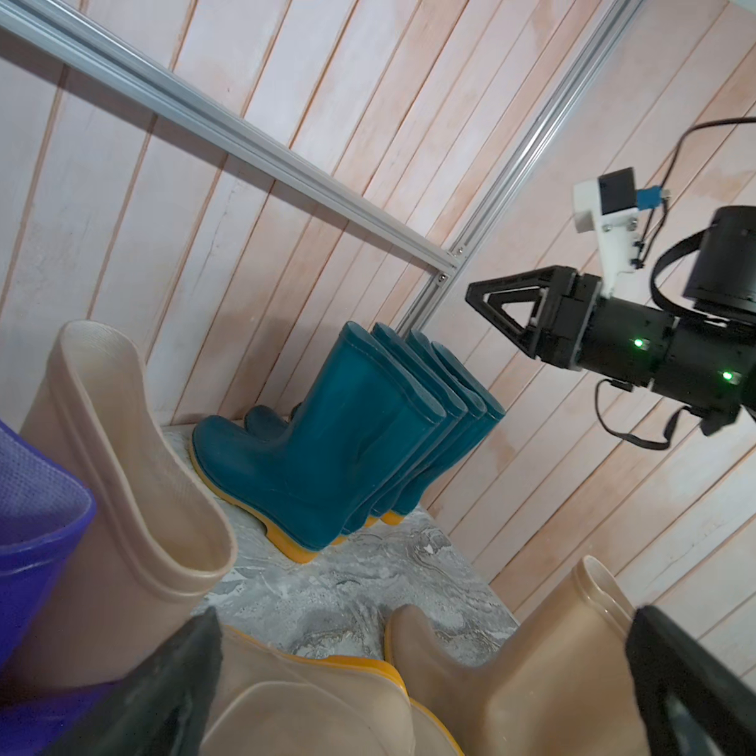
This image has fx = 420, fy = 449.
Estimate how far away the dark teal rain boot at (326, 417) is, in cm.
50.5
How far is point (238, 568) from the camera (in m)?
0.472
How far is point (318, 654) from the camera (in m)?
0.464
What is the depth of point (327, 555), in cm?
57.1
